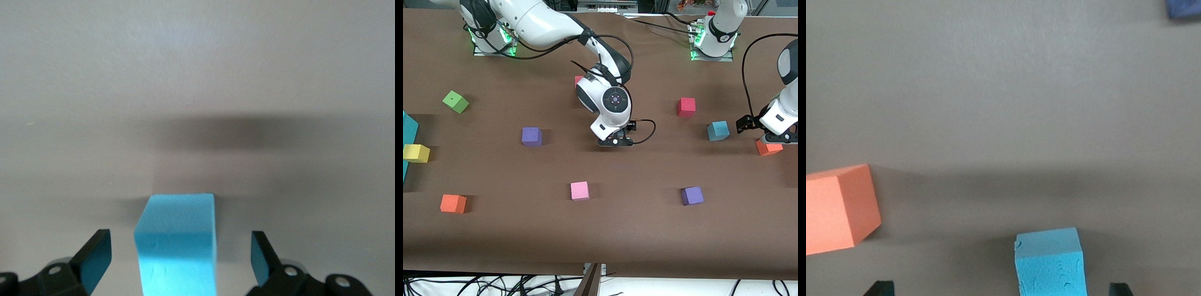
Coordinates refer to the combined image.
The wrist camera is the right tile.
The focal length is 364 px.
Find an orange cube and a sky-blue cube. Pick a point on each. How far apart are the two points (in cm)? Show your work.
Orange cube: pixel (824, 210), depth ≈ 29.8 cm
Sky-blue cube: pixel (1049, 276), depth ≈ 30.4 cm
Difference across the image ≈ 19.5 cm
Depth difference = 30.4 - 29.8 = 0.6 cm
Straight-line distance = sqrt(difference across the image^2 + depth difference^2) = sqrt(19.5^2 + 0.6^2) = 19.5 cm
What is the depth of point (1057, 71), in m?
0.34
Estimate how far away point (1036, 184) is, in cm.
35.5
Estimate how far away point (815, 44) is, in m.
0.34
